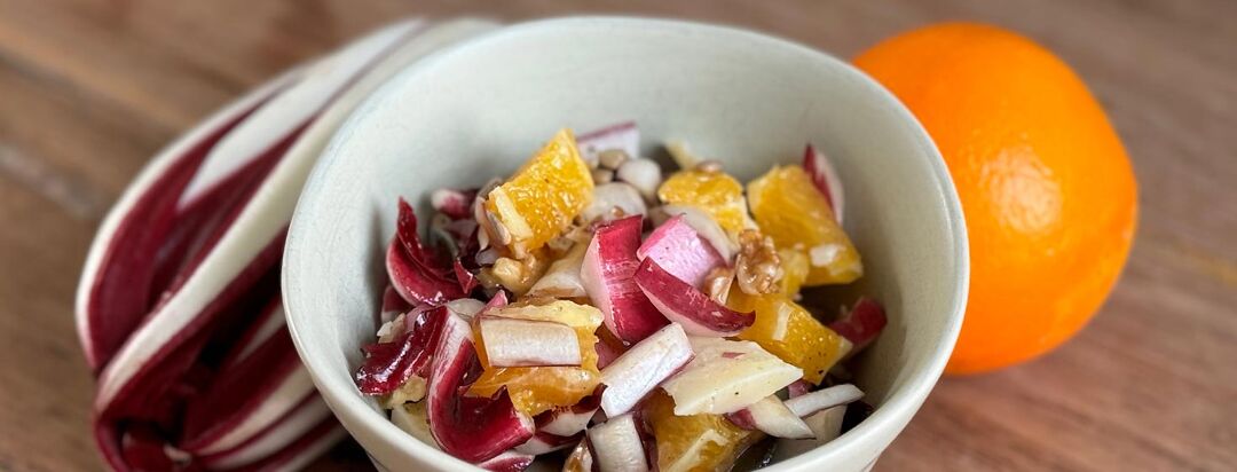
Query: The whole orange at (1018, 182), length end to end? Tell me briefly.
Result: Estimated 7.2 centimetres.
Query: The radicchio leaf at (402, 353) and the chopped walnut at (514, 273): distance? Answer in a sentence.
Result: I get 2.8 centimetres.
